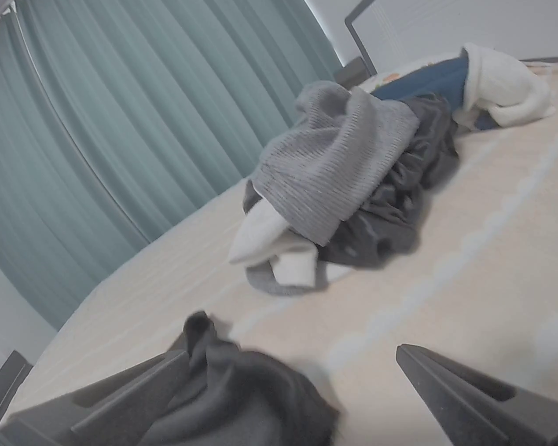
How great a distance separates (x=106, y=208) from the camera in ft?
4.375

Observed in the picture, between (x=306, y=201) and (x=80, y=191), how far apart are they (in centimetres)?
180.1

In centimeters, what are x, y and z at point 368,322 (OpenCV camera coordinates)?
(5.6, 6.2, 12.9)

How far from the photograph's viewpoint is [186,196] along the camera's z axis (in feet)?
4.543

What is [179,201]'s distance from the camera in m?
1.389

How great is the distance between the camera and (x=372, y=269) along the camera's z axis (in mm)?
166

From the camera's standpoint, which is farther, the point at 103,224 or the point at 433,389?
the point at 103,224

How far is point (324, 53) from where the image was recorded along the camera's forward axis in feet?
4.190

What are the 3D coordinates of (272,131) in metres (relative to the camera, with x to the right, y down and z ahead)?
(-0.041, -0.567, 1.364)

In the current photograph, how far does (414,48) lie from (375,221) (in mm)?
1024

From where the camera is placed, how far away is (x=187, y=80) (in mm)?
1178

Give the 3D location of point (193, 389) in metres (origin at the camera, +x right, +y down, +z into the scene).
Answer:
(-0.062, 0.117, 0.131)

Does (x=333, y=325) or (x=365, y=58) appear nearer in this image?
(x=333, y=325)

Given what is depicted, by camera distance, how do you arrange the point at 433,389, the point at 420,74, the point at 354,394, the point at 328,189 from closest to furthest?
the point at 433,389
the point at 354,394
the point at 328,189
the point at 420,74

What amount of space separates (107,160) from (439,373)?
1723mm

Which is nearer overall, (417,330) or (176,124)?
(417,330)

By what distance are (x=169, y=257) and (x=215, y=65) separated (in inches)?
46.53

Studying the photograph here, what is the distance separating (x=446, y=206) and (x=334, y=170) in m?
0.119

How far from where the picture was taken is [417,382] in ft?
0.214

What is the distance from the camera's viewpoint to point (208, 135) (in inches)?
51.25

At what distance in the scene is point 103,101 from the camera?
1125 millimetres

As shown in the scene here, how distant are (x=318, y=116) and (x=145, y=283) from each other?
1.772 feet

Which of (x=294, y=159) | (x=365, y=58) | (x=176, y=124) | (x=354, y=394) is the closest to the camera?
(x=354, y=394)
